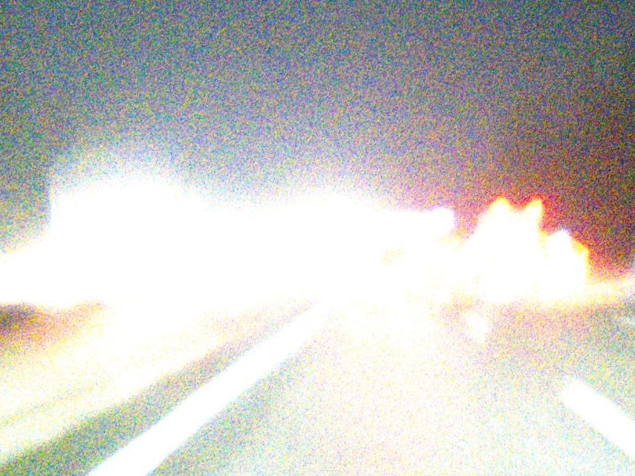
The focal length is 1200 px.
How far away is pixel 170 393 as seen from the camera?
44.3 ft

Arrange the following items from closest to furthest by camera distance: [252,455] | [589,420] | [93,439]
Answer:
[252,455] < [93,439] < [589,420]

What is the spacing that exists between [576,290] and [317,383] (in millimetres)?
39182

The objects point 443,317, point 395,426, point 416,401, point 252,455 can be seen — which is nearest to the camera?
point 252,455

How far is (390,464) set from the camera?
883 cm

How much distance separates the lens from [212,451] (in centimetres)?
952

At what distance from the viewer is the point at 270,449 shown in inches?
379

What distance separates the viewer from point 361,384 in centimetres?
1421

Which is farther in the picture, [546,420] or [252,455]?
[546,420]

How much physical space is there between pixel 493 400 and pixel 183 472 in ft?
17.2

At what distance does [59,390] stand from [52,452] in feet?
2.67

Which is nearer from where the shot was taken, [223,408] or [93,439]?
[93,439]

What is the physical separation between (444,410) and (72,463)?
440 cm

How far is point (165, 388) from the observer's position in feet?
45.3

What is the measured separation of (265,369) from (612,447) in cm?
745

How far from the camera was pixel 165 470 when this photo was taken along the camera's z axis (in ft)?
28.9

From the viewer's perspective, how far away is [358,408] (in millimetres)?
12269

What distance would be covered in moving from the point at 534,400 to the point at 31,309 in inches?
317

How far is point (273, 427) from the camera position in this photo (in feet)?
36.6

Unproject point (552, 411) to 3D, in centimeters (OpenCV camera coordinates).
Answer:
(236, 165, 1188)

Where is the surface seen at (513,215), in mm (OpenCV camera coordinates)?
(11991, -1315, 72675)

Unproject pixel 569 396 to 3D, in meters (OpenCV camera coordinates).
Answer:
(2.84, 1.70, 13.36)

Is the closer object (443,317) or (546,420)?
(546,420)
